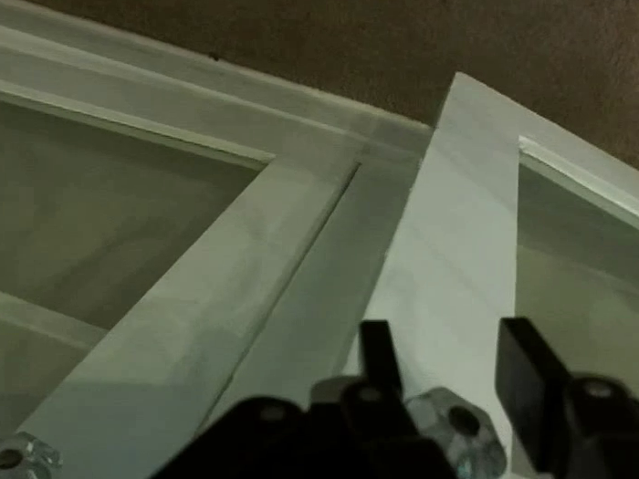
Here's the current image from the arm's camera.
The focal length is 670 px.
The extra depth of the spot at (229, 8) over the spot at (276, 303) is 30.1 centimeters.
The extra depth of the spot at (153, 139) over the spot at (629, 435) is 45.5 centimeters.
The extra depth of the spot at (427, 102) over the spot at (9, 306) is 26.1 centimeters.
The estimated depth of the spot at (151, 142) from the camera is 56.1 centimeters.
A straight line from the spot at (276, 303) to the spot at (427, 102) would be 35.9 centimeters long.
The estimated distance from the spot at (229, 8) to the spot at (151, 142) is 18.8 centimeters.
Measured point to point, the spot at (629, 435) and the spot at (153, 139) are 50.3 centimeters apart.
